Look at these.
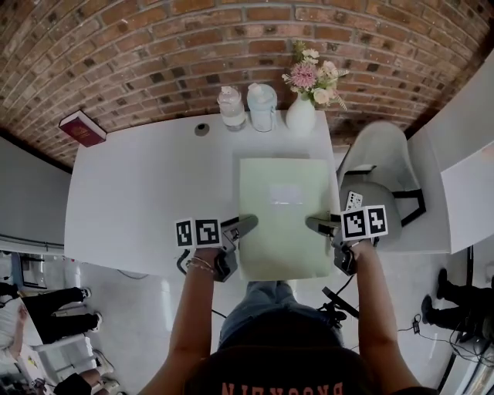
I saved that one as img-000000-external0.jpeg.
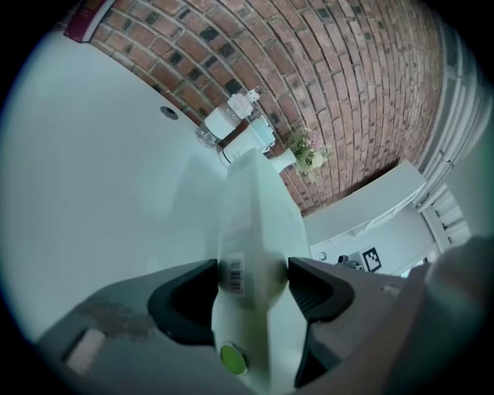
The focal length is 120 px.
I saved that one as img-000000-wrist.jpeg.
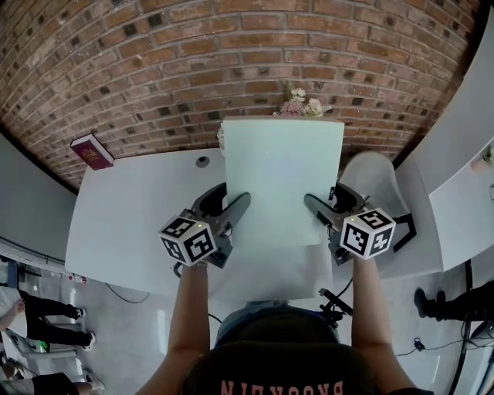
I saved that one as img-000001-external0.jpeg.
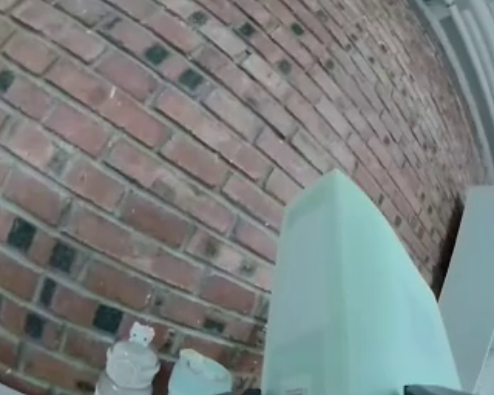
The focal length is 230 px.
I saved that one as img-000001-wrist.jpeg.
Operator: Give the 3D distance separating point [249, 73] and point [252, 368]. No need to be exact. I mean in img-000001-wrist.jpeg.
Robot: 60 cm
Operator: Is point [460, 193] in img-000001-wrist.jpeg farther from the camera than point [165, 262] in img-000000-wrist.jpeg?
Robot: yep
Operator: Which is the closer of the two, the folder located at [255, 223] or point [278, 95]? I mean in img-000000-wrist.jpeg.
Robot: the folder located at [255, 223]
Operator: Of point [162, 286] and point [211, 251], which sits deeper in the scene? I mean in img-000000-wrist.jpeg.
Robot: point [211, 251]
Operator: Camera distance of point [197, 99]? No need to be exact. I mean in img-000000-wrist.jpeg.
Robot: 28 cm
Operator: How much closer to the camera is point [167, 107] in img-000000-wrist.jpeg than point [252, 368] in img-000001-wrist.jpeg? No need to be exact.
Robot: 17 cm
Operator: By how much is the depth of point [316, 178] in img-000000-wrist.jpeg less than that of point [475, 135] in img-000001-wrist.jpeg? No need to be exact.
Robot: 38 cm
